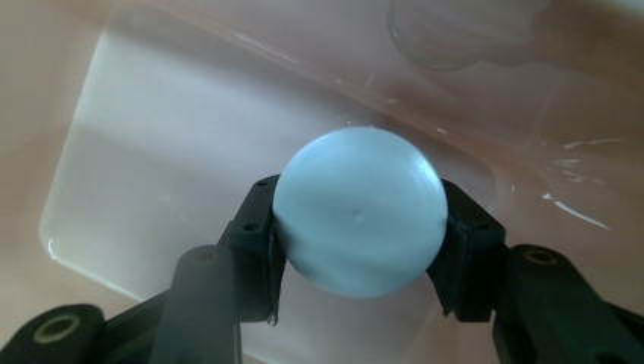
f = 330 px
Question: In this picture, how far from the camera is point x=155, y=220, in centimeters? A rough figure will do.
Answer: 17 cm.

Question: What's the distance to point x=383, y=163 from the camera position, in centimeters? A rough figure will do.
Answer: 8 cm.

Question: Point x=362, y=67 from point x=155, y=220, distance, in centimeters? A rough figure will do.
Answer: 13 cm.

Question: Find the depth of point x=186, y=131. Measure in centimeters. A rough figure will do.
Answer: 16 cm.

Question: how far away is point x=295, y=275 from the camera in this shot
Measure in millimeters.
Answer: 169 mm.

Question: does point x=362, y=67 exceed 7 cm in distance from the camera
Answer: Yep.

